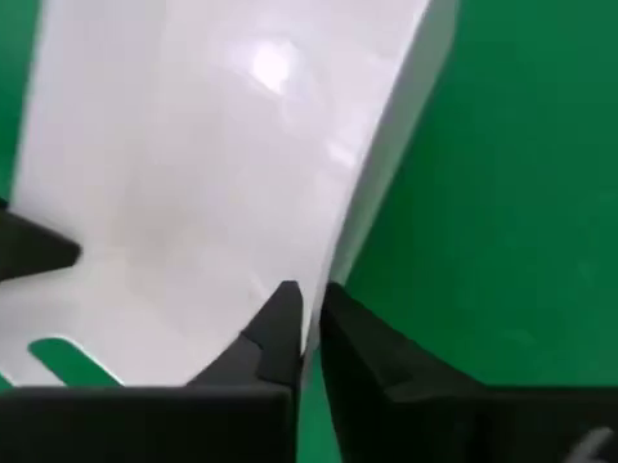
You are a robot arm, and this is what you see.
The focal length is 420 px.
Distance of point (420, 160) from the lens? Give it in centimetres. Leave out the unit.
19.0
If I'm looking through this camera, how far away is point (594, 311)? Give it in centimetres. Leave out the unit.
17.1
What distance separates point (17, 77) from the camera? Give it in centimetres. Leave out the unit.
25.0
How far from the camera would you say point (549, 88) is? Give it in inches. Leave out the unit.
7.2
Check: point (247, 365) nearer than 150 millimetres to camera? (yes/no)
Yes
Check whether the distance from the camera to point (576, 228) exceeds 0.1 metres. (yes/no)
Yes
